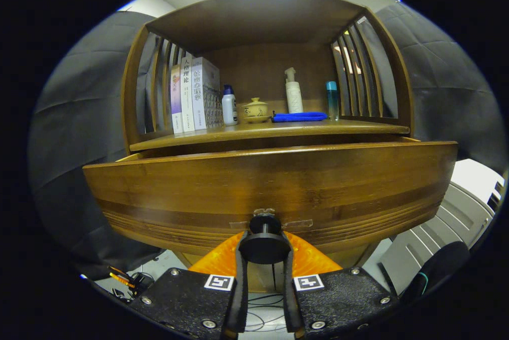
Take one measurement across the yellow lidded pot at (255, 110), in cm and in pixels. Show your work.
True size ≈ 8.6 cm
Edge pixels: (242, 111), (268, 109)
Size in pixels = √((268 - 242)² + (111 - 109)²) = 26 px
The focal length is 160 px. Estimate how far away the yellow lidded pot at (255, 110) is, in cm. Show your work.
Depth = focal length × true size / size in pixels = 160 × 8.6 / 26 = 52.9 cm
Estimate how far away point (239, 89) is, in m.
0.588
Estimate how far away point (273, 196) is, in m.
0.137
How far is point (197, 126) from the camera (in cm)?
41.6
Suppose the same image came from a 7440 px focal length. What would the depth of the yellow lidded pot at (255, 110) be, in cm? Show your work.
Depth = focal length × true size / size in pixels = 7440 × 8.6 / 26 = 2460.9 cm
